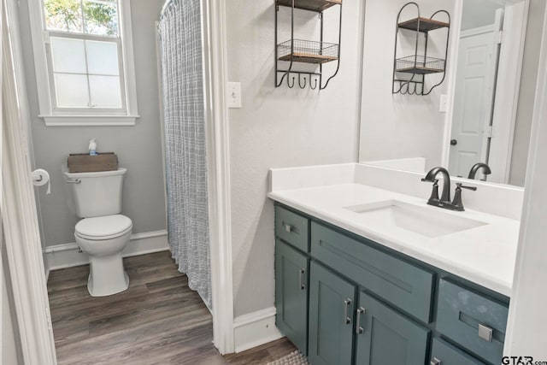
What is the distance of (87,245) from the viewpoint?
88.9 inches

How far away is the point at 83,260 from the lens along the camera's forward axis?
2.82m

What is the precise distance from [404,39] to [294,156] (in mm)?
849

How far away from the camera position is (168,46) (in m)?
2.35

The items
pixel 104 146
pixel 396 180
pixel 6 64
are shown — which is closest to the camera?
pixel 6 64

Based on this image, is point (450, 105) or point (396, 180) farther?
point (396, 180)

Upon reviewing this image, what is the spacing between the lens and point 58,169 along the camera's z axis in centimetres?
264

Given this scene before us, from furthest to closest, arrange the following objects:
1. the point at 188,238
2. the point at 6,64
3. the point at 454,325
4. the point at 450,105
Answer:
the point at 188,238 → the point at 450,105 → the point at 6,64 → the point at 454,325

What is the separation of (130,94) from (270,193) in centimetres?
178

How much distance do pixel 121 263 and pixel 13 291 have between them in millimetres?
1372

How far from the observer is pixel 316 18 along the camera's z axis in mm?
1748

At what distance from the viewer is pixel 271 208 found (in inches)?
70.9

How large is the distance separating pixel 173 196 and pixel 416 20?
2.03 metres

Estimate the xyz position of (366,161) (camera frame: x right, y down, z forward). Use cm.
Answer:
(55, -12, 199)

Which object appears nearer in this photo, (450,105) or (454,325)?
(454,325)

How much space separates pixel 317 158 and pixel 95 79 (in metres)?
2.02

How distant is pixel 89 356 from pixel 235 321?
780mm

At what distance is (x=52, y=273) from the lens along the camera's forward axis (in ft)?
8.68

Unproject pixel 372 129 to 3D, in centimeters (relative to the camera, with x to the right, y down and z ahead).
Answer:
(58, -31, 196)

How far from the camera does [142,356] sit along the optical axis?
1773mm

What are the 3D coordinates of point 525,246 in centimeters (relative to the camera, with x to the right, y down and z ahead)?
(37, 9, 49)

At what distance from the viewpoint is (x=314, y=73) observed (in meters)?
1.80
